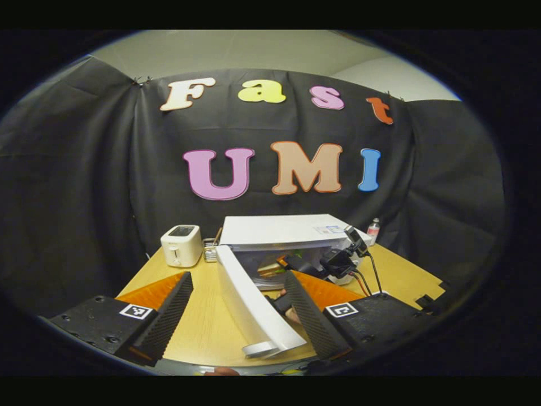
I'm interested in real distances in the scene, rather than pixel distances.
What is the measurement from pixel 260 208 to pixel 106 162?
805 millimetres

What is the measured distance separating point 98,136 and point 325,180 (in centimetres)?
110.3

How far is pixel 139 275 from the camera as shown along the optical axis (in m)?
0.538

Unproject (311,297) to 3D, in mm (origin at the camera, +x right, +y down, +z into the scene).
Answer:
(32, 73, 108)

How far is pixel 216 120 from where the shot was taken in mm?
728

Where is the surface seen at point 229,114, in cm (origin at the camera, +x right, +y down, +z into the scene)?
(-17.2, -47.1, 73.5)

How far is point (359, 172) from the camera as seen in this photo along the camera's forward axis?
879 millimetres

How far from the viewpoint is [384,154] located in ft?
2.800

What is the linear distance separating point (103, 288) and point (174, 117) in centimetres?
97.9

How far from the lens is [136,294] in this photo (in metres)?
0.080

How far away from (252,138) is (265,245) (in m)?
0.588

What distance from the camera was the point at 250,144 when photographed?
0.808m

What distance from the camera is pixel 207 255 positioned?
0.749 m

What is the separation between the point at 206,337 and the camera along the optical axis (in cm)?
30.5

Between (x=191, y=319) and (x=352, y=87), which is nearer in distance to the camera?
(x=191, y=319)

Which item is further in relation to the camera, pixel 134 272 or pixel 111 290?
pixel 134 272

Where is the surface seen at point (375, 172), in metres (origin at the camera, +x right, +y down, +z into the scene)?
(0.589, -0.187, 0.867)

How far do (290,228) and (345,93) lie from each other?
91.4cm

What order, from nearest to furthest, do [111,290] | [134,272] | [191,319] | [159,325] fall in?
[159,325] → [191,319] → [111,290] → [134,272]

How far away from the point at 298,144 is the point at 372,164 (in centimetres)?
42.4

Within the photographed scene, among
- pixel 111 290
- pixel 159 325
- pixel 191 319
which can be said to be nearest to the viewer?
pixel 159 325

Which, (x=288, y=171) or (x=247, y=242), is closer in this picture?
(x=247, y=242)

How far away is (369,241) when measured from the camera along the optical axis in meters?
0.484
